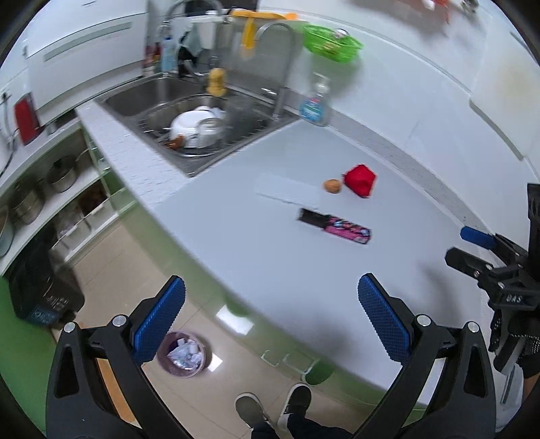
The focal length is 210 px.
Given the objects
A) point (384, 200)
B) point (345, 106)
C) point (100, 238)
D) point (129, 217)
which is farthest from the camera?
point (129, 217)

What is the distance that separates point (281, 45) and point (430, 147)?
54.3 cm

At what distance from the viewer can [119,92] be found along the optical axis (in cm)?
58.5

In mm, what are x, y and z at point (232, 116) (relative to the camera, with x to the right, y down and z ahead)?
(-94, -259, 473)

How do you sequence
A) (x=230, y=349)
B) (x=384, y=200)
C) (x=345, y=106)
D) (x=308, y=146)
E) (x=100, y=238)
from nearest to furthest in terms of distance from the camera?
1. (x=384, y=200)
2. (x=308, y=146)
3. (x=345, y=106)
4. (x=230, y=349)
5. (x=100, y=238)

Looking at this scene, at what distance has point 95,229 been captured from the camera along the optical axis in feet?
3.14

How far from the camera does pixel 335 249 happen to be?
1.017 feet

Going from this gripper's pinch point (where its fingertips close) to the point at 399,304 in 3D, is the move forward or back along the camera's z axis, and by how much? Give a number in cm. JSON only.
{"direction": "back", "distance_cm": 5.6}

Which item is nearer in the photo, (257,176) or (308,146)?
(257,176)

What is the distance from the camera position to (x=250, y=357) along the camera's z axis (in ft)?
2.77

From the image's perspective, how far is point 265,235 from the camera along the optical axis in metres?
0.30

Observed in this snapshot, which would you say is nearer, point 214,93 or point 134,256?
point 214,93

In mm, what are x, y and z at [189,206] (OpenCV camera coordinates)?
(-124, -19, 306)

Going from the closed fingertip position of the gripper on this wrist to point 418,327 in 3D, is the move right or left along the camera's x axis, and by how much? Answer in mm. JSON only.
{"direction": "right", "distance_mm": 59}

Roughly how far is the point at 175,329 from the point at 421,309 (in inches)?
40.16

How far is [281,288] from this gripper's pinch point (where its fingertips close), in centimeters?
14.0

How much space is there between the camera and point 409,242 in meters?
0.35

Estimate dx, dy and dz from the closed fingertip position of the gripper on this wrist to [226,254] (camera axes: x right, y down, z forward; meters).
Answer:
(-0.057, 0.013, 0.141)

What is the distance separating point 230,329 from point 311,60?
1.16 meters

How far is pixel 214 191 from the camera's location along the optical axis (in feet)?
1.10

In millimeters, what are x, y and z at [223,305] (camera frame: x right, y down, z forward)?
(-235, 444, 984)

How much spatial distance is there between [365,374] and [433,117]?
1.938 feet

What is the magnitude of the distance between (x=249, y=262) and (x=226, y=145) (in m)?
0.32

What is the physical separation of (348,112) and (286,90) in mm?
194

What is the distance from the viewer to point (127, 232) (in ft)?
3.62

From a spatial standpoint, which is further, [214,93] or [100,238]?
[100,238]

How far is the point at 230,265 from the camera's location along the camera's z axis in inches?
10.41
